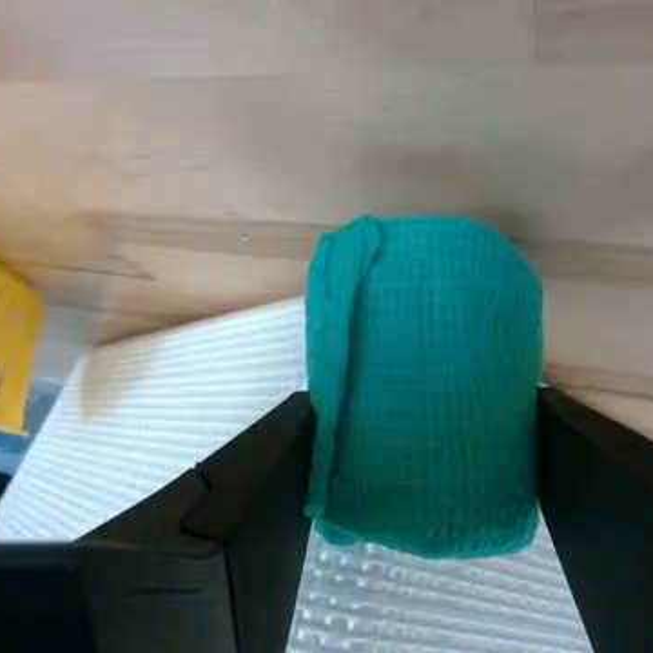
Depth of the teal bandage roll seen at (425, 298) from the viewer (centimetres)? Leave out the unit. 10.0
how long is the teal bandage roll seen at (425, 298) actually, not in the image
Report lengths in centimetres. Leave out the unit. 5.7
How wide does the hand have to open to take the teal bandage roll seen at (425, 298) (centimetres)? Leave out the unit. 3.9
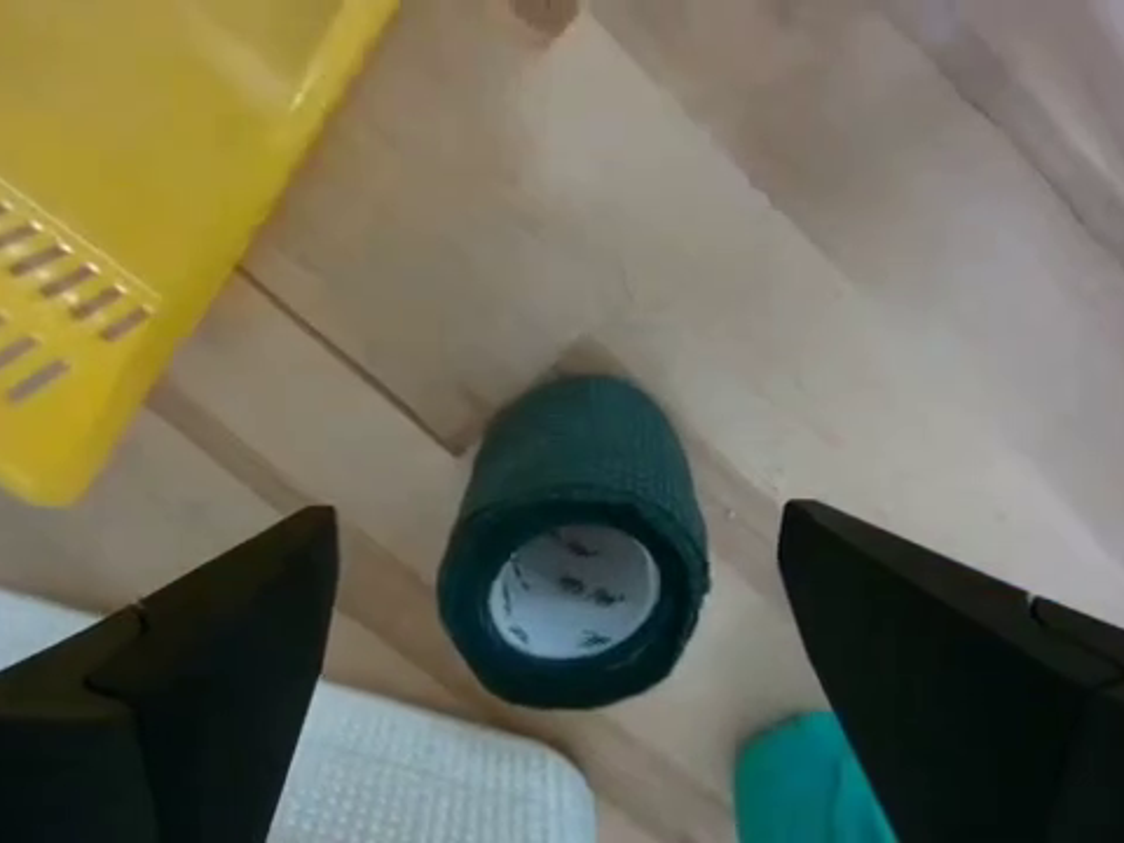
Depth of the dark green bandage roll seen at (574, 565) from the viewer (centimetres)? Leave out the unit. 14.2
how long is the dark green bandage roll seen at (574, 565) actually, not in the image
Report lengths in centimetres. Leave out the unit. 6.7
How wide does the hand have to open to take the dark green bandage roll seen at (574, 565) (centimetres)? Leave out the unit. 4.2
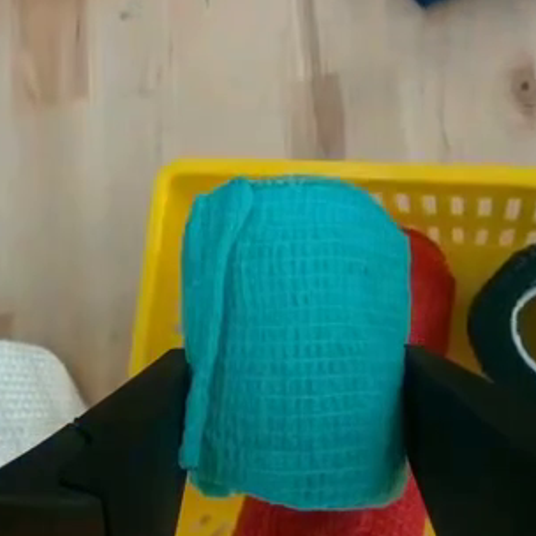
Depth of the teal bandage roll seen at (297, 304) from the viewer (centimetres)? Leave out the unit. 10.4
